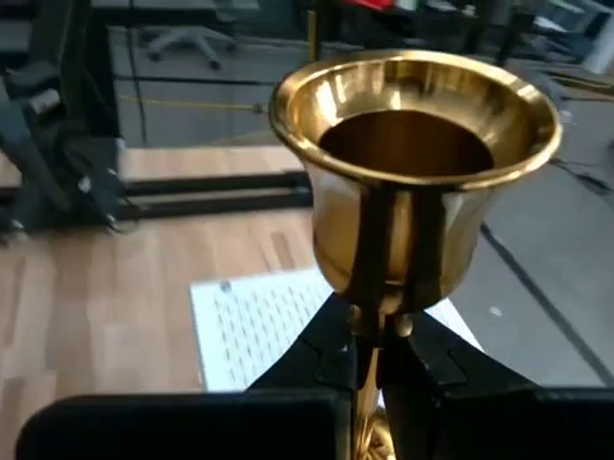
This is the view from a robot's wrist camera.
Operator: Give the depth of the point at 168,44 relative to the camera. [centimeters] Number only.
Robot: 328.1
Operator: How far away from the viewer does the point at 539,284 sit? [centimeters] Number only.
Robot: 206.3
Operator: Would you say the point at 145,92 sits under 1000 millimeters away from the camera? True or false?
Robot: False.
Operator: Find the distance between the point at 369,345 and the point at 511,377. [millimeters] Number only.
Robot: 37
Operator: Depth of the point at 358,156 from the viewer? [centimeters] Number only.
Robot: 9.2
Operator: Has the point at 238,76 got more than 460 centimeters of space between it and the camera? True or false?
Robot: False.
